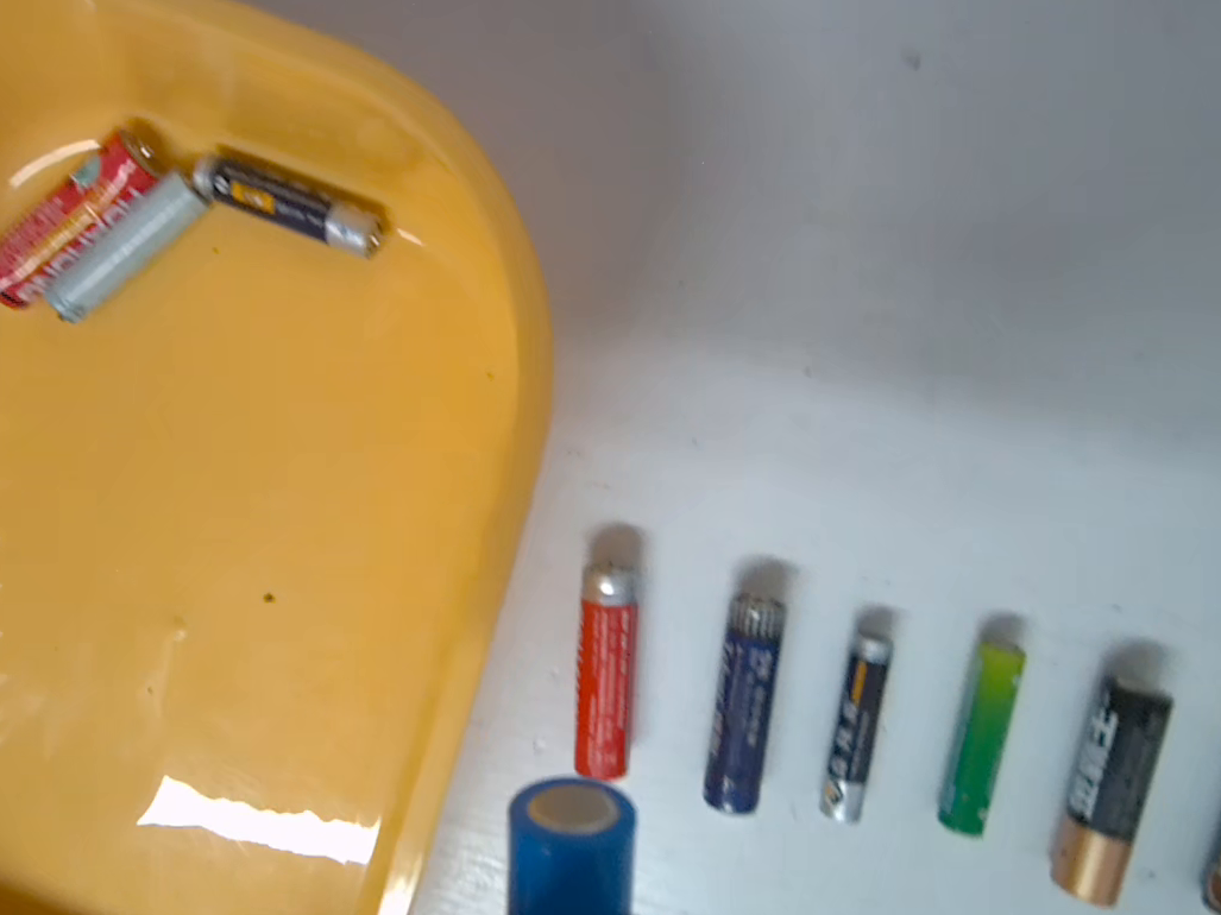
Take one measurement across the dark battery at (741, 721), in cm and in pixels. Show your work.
Actual size ≈ 4.8 cm
Edges: (729, 812), (758, 597)
Apparent size = sqrt((758 - 729)^2 + (812 - 597)^2) = 217 px
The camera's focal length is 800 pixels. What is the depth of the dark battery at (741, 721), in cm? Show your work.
Distance from the camera = focal length * actual size / apparent size = 800 * 4.8 / 217 = 17.7 cm
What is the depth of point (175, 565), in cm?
20.1
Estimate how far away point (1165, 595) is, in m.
0.185
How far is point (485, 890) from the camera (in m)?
0.208
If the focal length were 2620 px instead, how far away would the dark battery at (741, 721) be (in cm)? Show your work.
Distance from the camera = focal length * actual size / apparent size = 2620 * 4.8 / 217 = 58.0 cm
